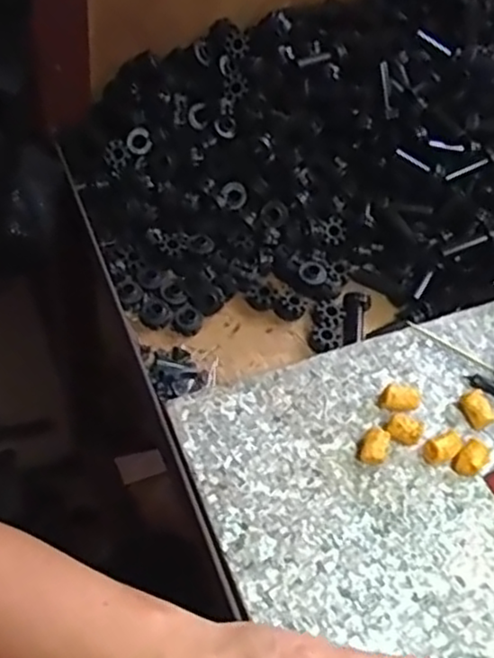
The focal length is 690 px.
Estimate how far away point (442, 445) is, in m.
0.386
